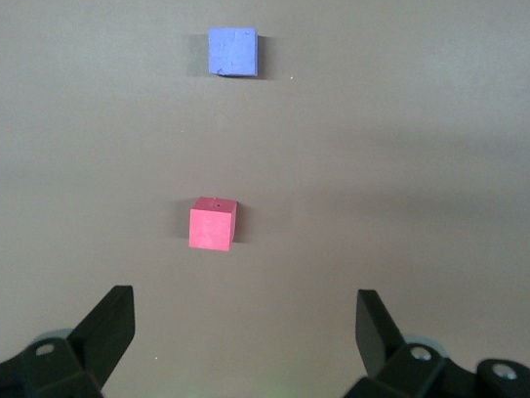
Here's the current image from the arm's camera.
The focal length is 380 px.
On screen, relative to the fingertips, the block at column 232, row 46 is higher.
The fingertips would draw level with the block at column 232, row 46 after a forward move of 13.7 inches.
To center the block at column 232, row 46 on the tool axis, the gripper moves 1.5 inches to the left and 7.5 inches up.
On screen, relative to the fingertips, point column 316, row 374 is lower.
